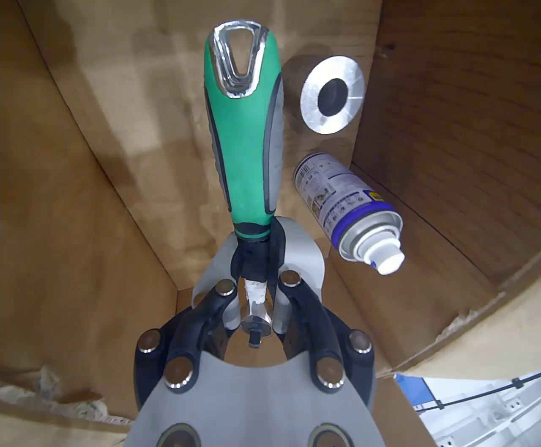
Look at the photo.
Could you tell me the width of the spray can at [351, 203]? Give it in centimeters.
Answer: 4.5 cm.
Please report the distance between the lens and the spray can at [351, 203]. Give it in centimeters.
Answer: 13.2 cm.
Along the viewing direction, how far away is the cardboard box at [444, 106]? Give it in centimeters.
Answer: 10.1 cm.
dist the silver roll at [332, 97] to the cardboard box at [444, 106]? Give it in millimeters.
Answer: 60 mm.
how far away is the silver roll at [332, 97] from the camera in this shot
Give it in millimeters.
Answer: 118 mm.
